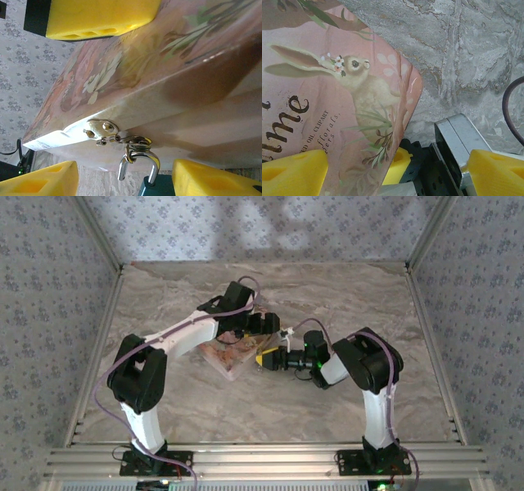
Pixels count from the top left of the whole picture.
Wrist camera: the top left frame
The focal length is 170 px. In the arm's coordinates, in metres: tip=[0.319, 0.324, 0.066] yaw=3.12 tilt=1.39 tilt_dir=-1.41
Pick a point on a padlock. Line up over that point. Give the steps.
Padlock: at (154, 194)
Spot straight below the gripper: (125, 167)
Gap right in the picture ≈ 0.001 m
Gap up in the picture ≈ -0.008 m
Picture right, in the arm's axes = (cos(yaw), sin(yaw)) = (cos(3.12), sin(3.12)) = (-1.000, 0.022)
Picture up, in the arm's axes = (-sin(yaw), cos(yaw)) = (-0.022, -1.000)
Move = gap right × picture right + gap up × picture up = 0.001 × (-1.000, 0.022) + (-0.008) × (-0.022, -1.000) = (-0.001, 0.008) m
Goal = tip + move = (0.319, 0.324) + (-0.001, 0.008) = (0.318, 0.332) m
Distance to move = √((-0.001)² + 0.008²) = 0.008 m
Lined up before moving (within 0.02 m)? 0.008 < 0.02, so yes
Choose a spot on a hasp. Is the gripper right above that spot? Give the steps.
Hasp: at (99, 129)
Spot straight below the gripper: (125, 167)
Gap right in the picture ≈ 0.013 m (measured in the arm's xy plane; from this camera angle, the point appears left of the landing spot)
Gap up in the picture ≈ 0.002 m
Picture right, in the arm's axes = (cos(yaw), sin(yaw)) = (cos(3.12), sin(3.12)) = (-1.000, 0.022)
Picture up, in the arm's axes = (-sin(yaw), cos(yaw)) = (-0.022, -1.000)
Move = gap right × picture right + gap up × picture up = 0.013 × (-1.000, 0.022) + 0.002 × (-0.022, -1.000) = (-0.013, -0.002) m
Goal = tip + move = (0.319, 0.324) + (-0.013, -0.002) = (0.306, 0.322) m
Distance to move = √((-0.013)² + (-0.002)²) = 0.013 m
Lined up (within 0.02 m)? 0.013 < 0.02, so yes
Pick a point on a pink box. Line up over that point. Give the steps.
Pink box: at (127, 76)
Spot straight below the gripper: (125, 167)
Gap right in the picture ≈ 0.038 m
Gap up in the picture ≈ 0.008 m
Picture right, in the arm's axes = (cos(yaw), sin(yaw)) = (cos(3.12), sin(3.12)) = (-1.000, 0.022)
Picture up, in the arm's axes = (-sin(yaw), cos(yaw)) = (-0.022, -1.000)
Move = gap right × picture right + gap up × picture up = 0.038 × (-1.000, 0.022) + 0.008 × (-0.022, -1.000) = (-0.038, -0.007) m
Goal = tip + move = (0.319, 0.324) + (-0.038, -0.007) = (0.281, 0.317) m
Distance to move = √((-0.038)² + (-0.007)²) = 0.039 m
Lined up before moving (within 0.02 m)? 0.039 ≥ 0.02, so no
